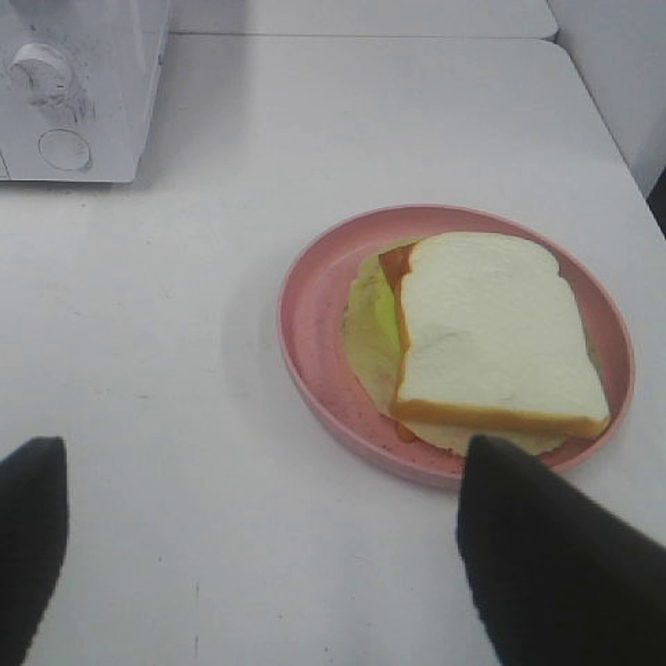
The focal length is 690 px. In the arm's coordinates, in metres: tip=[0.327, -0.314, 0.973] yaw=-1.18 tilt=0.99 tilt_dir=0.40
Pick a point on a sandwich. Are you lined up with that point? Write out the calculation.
Sandwich: at (489, 340)
Going straight down, the gripper lands: below the image
Error right in the image ≈ 0.128 m
Error up in the image ≈ 0.164 m
Image right, in the arm's axes = (cos(yaw), sin(yaw)) = (cos(-1.18), sin(-1.18)) = (0.381, -0.925)
Image up, in the arm's axes = (-sin(yaw), cos(yaw)) = (0.925, 0.381)
Move = error right * image right + error up * image up = 0.128 * (0.381, -0.925) + 0.164 * (0.925, 0.381) = (0.200, -0.056) m
Goal = tip + move = (0.327, -0.314) + (0.200, -0.056) = (0.527, -0.370) m
Length of the move = sqrt(0.200^2 + (-0.056)^2) = 0.208 m
Lined up (within 0.02 m)? 0.208 >= 0.02, so no
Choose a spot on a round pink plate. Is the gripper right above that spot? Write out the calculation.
Round pink plate: at (308, 335)
Going straight down, the gripper lands: below the image
Error right in the image ≈ 0.034 m
Error up in the image ≈ 0.197 m
Image right, in the arm's axes = (cos(yaw), sin(yaw)) = (cos(-1.18), sin(-1.18)) = (0.381, -0.925)
Image up, in the arm's axes = (-sin(yaw), cos(yaw)) = (0.925, 0.381)
Move = error right * image right + error up * image up = 0.034 * (0.381, -0.925) + 0.197 * (0.925, 0.381) = (0.195, 0.044) m
Goal = tip + move = (0.327, -0.314) + (0.195, 0.044) = (0.522, -0.270) m
Length of the move = sqrt(0.195^2 + 0.044^2) = 0.200 m
Lined up (within 0.02 m)? 0.200 >= 0.02, so no
